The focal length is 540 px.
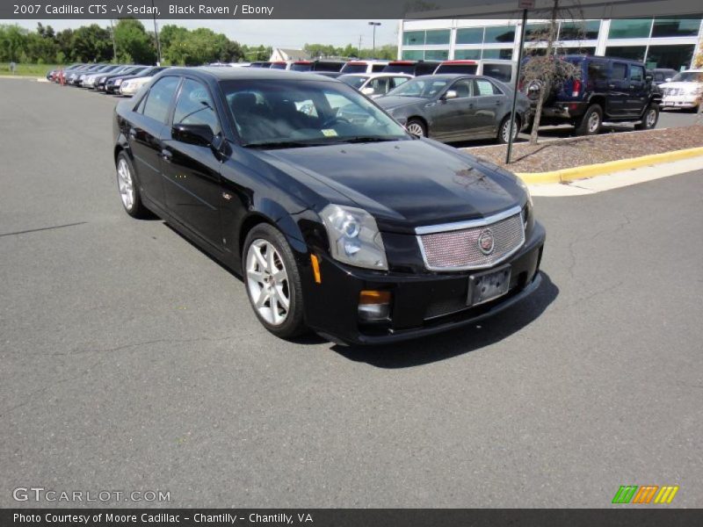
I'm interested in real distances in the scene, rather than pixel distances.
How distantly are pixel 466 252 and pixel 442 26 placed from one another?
67.9m

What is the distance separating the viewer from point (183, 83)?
480cm

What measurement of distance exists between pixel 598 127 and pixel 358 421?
13.4 m

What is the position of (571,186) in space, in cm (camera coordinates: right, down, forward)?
(336, -117, 824)

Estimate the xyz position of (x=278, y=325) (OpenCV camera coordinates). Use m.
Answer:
(-0.47, 0.40, 3.45)

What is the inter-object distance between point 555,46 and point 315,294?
9166 millimetres

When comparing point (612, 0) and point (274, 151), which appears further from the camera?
point (612, 0)

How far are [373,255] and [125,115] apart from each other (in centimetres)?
411

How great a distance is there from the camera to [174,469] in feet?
7.86

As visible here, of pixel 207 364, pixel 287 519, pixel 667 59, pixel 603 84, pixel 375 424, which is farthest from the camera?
pixel 667 59

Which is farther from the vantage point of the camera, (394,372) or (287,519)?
(394,372)

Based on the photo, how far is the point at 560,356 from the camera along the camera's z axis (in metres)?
3.40

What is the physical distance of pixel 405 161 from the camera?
3.90m

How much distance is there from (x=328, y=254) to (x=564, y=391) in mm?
1536

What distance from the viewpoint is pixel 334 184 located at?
3289mm

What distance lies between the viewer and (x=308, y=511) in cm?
221

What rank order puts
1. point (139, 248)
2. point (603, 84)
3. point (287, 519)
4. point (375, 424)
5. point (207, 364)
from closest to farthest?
point (287, 519) → point (375, 424) → point (207, 364) → point (139, 248) → point (603, 84)

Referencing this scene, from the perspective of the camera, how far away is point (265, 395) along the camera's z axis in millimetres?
2936

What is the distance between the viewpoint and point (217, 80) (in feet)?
14.1

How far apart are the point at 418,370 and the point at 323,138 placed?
6.40 ft

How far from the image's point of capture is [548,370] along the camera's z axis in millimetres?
3240

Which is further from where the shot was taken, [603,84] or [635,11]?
[635,11]

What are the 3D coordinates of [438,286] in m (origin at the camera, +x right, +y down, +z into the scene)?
(0.48, 0.13, 3.00)
